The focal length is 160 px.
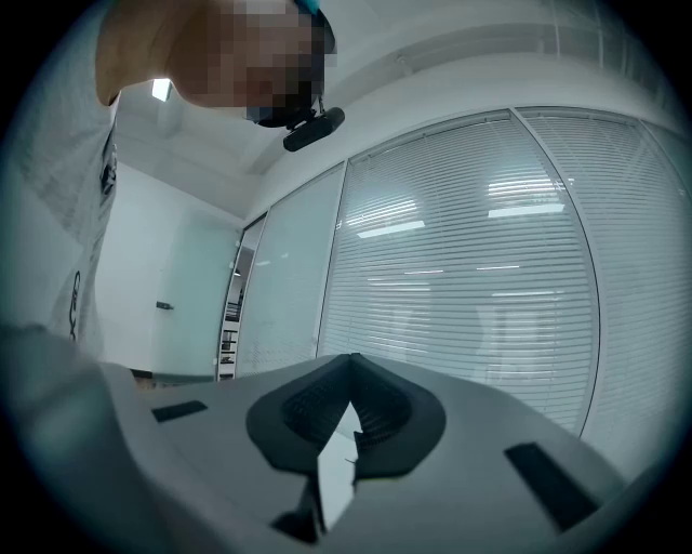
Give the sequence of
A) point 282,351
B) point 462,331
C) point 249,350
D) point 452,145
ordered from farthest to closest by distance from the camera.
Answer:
point 249,350 > point 282,351 > point 452,145 > point 462,331

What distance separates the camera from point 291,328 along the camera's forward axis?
2.986 feet

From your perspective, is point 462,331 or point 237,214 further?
point 237,214

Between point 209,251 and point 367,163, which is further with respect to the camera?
point 209,251

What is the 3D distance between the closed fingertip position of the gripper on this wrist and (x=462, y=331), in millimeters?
501

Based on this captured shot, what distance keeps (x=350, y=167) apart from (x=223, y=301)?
222.2 centimetres

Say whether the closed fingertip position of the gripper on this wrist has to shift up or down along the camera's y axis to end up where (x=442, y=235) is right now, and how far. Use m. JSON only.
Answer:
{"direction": "up", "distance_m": 0.202}

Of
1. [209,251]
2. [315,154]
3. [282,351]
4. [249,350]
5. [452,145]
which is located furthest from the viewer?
[209,251]

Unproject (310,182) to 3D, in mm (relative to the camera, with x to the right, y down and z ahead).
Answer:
(-302, -775, 1237)

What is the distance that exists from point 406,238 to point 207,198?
8.878 ft

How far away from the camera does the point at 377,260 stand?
0.69 metres

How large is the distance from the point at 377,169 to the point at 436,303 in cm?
80.1

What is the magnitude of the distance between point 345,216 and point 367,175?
297 millimetres

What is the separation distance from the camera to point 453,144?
594 mm

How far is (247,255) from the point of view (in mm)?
2125

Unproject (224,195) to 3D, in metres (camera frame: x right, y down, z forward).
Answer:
(-1.860, -1.214, 1.987)

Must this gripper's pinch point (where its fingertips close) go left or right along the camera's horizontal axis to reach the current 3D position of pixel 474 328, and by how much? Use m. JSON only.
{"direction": "right", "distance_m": 0.393}

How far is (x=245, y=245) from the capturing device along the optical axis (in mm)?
2115

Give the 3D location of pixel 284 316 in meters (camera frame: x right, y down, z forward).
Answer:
(-0.391, 0.259, 0.974)

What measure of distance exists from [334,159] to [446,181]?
90.7 cm

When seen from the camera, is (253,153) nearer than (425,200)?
No

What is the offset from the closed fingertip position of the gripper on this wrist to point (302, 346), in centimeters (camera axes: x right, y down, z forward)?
(-23.6, 33.3, 71.9)

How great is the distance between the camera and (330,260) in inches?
33.66

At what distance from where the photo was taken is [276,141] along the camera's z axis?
5.753 ft

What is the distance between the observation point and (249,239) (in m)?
2.07

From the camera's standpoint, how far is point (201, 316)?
1.66 meters

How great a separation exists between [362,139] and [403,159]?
1.618 feet
